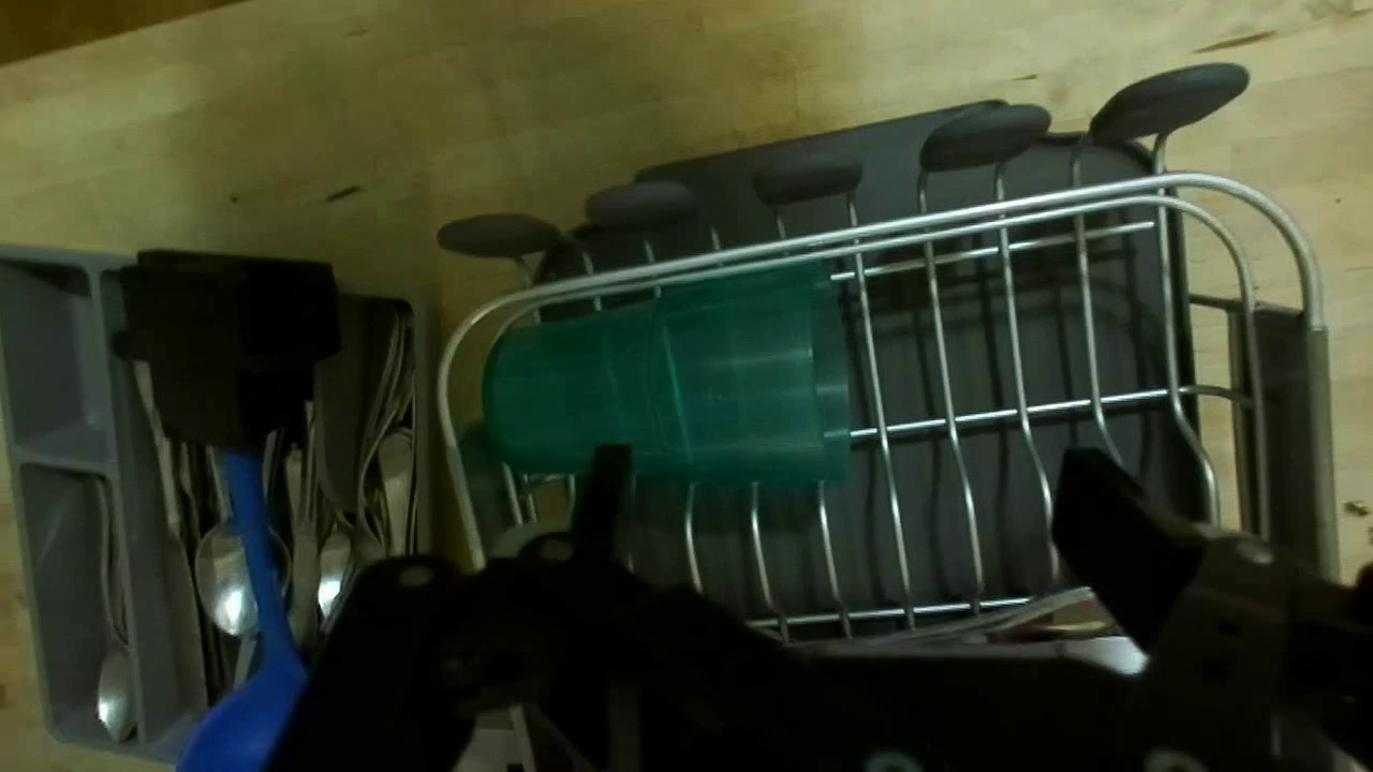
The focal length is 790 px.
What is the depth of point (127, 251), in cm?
46.5
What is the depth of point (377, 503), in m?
0.446
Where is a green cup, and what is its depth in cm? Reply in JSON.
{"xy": [698, 373], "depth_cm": 29.6}
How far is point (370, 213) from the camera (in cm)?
43.4
